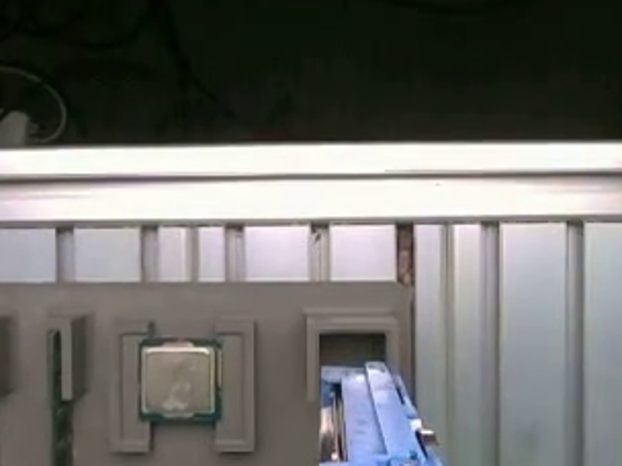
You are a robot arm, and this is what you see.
- the blue-framed grey disk at (369,430) to the grey fixture plate at (74,358) dist: 213 mm
- pixel (312,234) to pixel (91,340) dist: 111 mm
- pixel (432,74) to pixel (496,366) dist: 874 mm
- pixel (598,381) to pixel (199,41) dist: 939 mm
- farther one between the blue-framed grey disk at (369,430) and the grey fixture plate at (74,358): the grey fixture plate
